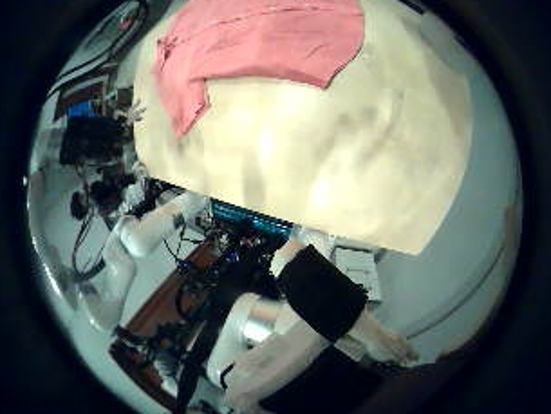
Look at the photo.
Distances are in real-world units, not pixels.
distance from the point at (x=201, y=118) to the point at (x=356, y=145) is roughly 15 inches
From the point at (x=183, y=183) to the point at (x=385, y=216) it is 25 inches.
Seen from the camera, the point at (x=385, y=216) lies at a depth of 11 inches.
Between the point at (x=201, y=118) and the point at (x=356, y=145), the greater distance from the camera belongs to the point at (x=201, y=118).
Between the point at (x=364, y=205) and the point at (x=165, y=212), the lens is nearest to the point at (x=364, y=205).
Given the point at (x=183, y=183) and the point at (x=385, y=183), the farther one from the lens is the point at (x=183, y=183).
